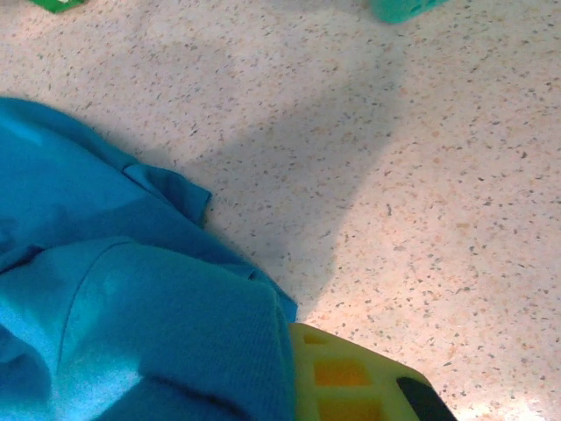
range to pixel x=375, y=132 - 23 centimeters
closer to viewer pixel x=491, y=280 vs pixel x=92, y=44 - pixel x=491, y=280
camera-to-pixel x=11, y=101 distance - 29 centimeters
